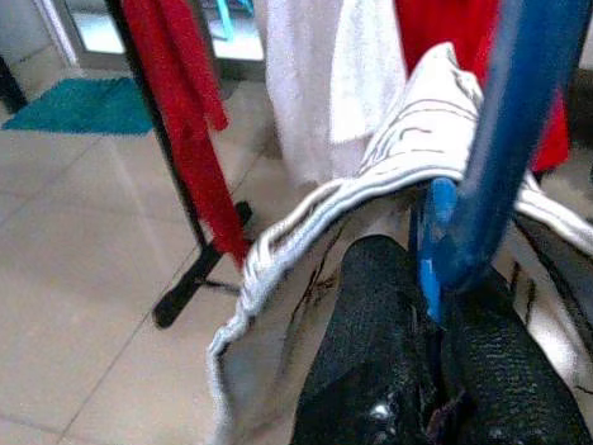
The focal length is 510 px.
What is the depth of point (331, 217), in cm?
8.8
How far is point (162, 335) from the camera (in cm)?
96.1
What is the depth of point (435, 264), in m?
0.075
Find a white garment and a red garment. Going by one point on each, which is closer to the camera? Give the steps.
White garment: pixel (342, 17), depth ≈ 49.5 cm
Red garment: pixel (162, 23), depth ≈ 60.0 cm
Comparison: 49.5 < 60.0
Answer: white garment
